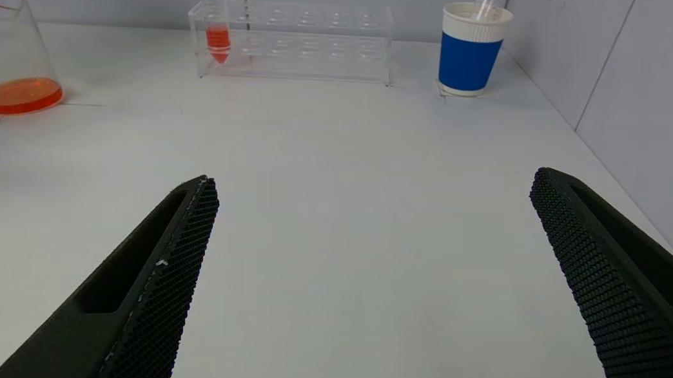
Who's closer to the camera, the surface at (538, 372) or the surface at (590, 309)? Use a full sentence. Between the surface at (538, 372) and the surface at (590, 309), the one closer to the camera is the surface at (590, 309).
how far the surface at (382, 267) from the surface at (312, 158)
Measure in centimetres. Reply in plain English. Straight-line distance, the surface at (382, 267) to the surface at (312, 158): 14.1 cm.
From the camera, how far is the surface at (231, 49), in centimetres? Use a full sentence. The surface at (231, 49) appears at a camera distance of 52.6 cm.
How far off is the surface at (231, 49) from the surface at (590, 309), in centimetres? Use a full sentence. Measured in 3D, the distance from the surface at (590, 309) to the surface at (231, 49) is 51.2 cm.
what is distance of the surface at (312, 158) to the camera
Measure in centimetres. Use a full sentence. Looking through the camera, the surface at (312, 158) is about 38.5 cm away.
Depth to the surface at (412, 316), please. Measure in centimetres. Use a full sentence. From the lens, the surface at (412, 316) is about 25.2 cm away.
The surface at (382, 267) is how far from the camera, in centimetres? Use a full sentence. From the look of it, the surface at (382, 267) is 28.3 cm from the camera.
